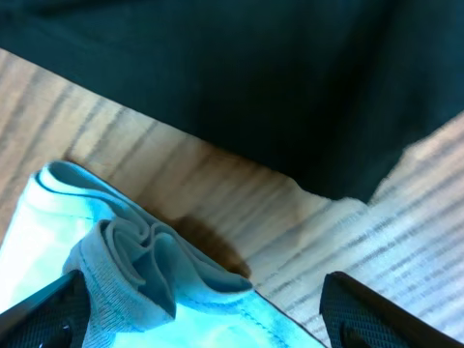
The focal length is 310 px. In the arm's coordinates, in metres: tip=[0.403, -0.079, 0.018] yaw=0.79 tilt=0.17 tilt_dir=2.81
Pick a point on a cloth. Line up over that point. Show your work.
Cloth: pixel (171, 301)
Where the gripper would land: (209, 257)
Offset right in the picture ≈ -0.011 m
Offset up in the picture ≈ -0.007 m
Picture right, in the arm's axes = (cos(yaw), sin(yaw)) = (cos(0.79), sin(0.79)) = (0.704, 0.710)
Picture up, in the arm's axes = (-sin(yaw), cos(yaw)) = (-0.710, 0.704)
Move = offset right × picture right + offset up × picture up = -0.011 × (0.704, 0.710) + (-0.007) × (-0.710, 0.704) = (-0.003, -0.013) m
Goal = tip + move = (0.403, -0.079) + (-0.003, -0.013) = (0.400, -0.092) m
Distance to move = √((-0.003)² + (-0.013)²) = 0.013 m
Lined up already (within 0.02 m)? 0.013 < 0.02, so yes
